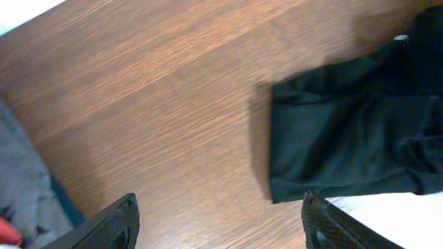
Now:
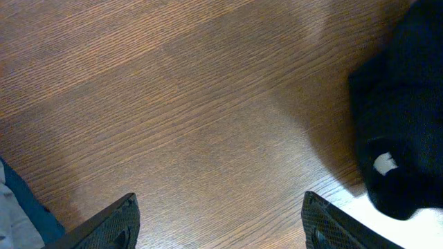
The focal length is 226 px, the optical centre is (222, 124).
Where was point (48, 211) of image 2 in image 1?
[82, 214]
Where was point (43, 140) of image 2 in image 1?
[79, 153]
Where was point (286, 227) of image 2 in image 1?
[290, 234]
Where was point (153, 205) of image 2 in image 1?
[168, 210]
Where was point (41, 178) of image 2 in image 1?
[76, 186]
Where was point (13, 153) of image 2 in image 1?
[57, 164]
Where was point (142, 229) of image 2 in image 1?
[158, 232]
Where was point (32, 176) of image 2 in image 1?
[71, 184]
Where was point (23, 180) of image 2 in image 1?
[64, 186]
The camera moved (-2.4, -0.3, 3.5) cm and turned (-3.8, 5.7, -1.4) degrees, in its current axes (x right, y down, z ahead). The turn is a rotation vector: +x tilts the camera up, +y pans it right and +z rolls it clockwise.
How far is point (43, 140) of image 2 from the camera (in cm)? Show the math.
Same point in image 1: (79, 153)
Lens distortion: small
Corrected for the turn = (79, 153) rotated by (3.8, -5.7, 1.4) degrees = (46, 135)
Shift in y = 135 − 140 = -5 px, too small to triangulate
Depth ≈ 25.2 cm
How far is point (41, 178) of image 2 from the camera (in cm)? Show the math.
Same point in image 1: (76, 186)
Lens distortion: small
Corrected for the turn = (76, 186) rotated by (3.8, -5.7, 1.4) degrees = (43, 170)
Shift in y = 170 − 178 = -8 px, too small to triangulate
Depth ≈ 25.7 cm
